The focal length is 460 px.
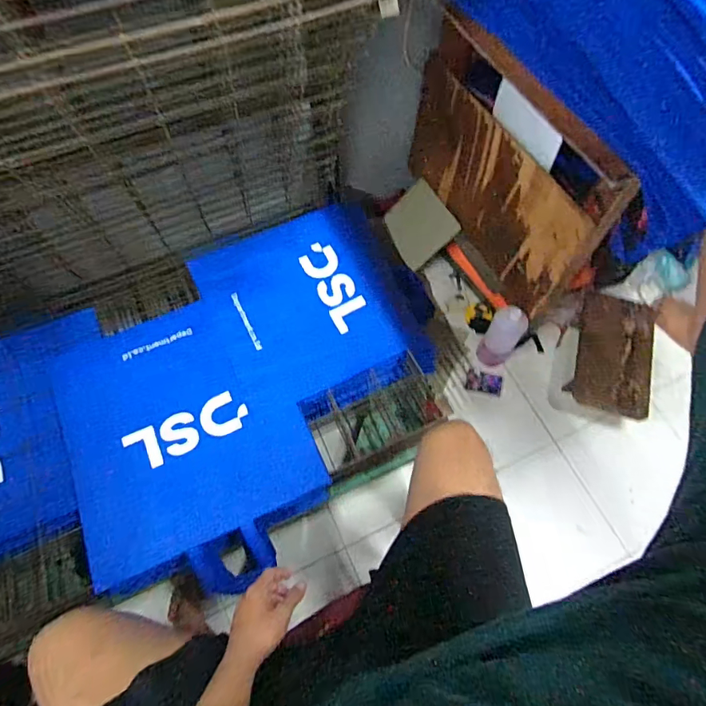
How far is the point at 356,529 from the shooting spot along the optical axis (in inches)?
45.23

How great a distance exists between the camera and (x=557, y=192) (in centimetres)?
90.1

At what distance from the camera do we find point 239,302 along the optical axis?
1074 mm

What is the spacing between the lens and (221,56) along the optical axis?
85.7 centimetres

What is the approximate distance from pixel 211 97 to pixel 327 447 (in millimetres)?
845

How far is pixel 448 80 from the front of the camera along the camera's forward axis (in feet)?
3.486

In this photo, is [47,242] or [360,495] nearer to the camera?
[47,242]

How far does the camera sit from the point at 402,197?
1.316 meters

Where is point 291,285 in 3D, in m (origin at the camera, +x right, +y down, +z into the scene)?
(-0.146, -0.162, 1.102)

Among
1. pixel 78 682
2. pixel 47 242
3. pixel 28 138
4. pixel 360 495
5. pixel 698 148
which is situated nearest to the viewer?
pixel 698 148

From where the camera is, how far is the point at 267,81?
0.912m

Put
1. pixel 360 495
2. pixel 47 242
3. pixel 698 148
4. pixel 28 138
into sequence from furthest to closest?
pixel 360 495 → pixel 47 242 → pixel 28 138 → pixel 698 148

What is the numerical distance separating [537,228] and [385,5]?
1.921 ft

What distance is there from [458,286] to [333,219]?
0.462 metres

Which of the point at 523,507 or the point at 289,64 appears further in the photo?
the point at 523,507

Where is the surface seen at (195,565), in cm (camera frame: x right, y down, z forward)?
(-31.9, 42.9, 93.2)

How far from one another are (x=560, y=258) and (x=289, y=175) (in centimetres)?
62.5

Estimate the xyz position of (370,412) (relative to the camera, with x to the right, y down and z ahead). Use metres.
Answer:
(0.043, 0.144, 1.112)

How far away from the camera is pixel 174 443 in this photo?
95.0cm

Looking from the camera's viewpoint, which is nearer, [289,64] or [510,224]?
[289,64]

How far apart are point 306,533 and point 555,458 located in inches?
26.31

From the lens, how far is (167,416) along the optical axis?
97.3 cm

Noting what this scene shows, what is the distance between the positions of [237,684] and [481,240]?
106.3 centimetres
